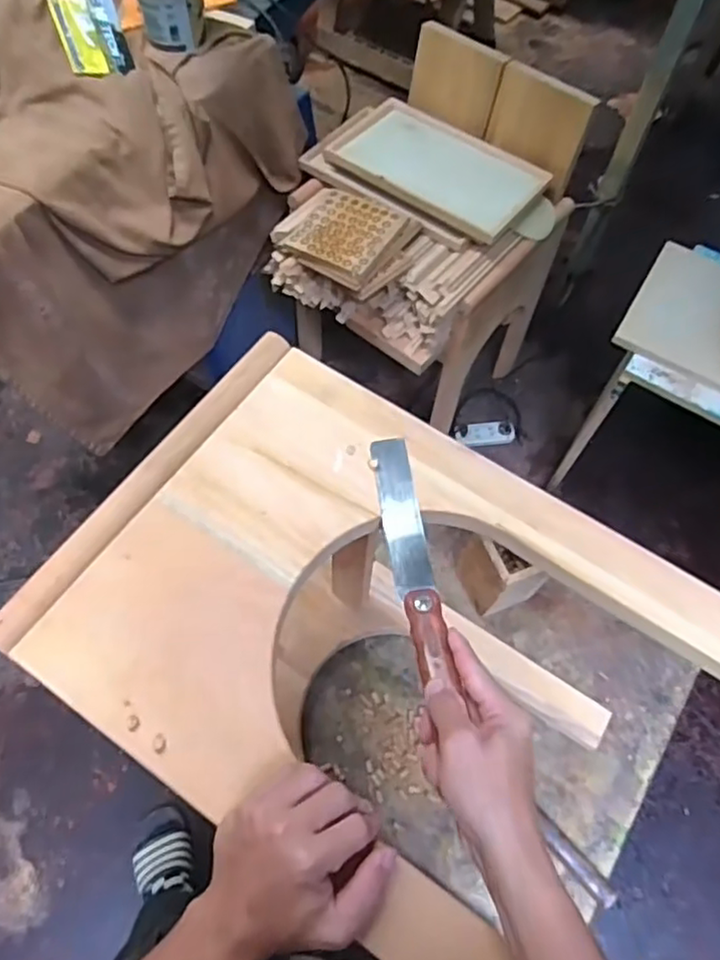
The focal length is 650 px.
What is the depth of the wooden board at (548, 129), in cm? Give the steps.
Endpoints: (594, 96), (554, 200)
Real span ≈ 22.4 cm
Apparent span = √((594 − 554)² + (200 − 96)²) = 111 px
Distance from the camera = focal length × real span ÷ apparent span = 650 × 22.4 ÷ 111 = 131.2 cm
